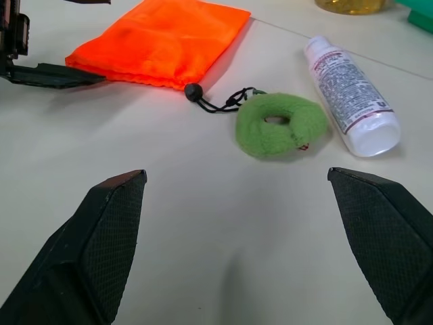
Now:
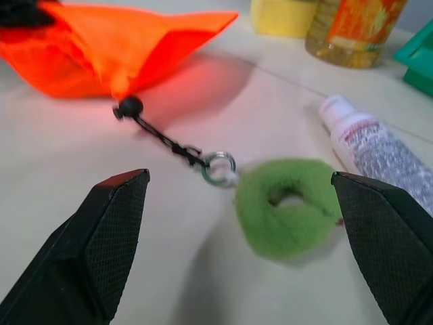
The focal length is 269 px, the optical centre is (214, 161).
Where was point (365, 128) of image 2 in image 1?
[328, 58]
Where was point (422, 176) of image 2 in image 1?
[358, 85]
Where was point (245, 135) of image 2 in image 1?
[240, 73]
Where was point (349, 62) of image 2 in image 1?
[354, 9]
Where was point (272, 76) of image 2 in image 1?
[276, 28]
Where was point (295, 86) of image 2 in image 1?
[295, 35]
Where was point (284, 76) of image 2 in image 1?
[287, 27]
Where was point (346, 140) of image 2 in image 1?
[315, 69]
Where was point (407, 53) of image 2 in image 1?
out of view
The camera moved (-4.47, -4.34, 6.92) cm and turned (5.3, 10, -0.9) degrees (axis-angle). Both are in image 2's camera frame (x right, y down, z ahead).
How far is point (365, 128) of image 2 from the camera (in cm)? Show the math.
In image 1: (328, 58)
Lens distortion: small
Corrected for the turn = (328, 58) rotated by (-5.3, -10, 0.9) degrees = (275, 92)
Parallax in x = 275 - 365 = -90 px
Pixels from centre = 275 - 214 = 61 px
Depth = (focal length · move right - pixels from centre · move ahead) / parallax = (269 · (-4.47) - 61 · 6.92) / (-90) = (-1202.43 - 422.12) / (-90) = -1624.55 / (-90) = 18.1 cm
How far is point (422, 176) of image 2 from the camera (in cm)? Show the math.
In image 1: (358, 85)
Lens distortion: small
Corrected for the turn = (358, 85) rotated by (-5.3, -10, 0.9) degrees = (301, 117)
Parallax in x = 301 - 422 = -121 px
Pixels from centre = 301 - 214 = 87 px
Depth = (focal length · move right - pixels from centre · move ahead) / parallax = (269 · (-4.47) - 87 · 6.92) / (-121) = (-1202.43 - 602.04) / (-121) = -1804.47 / (-121) = 14.9 cm
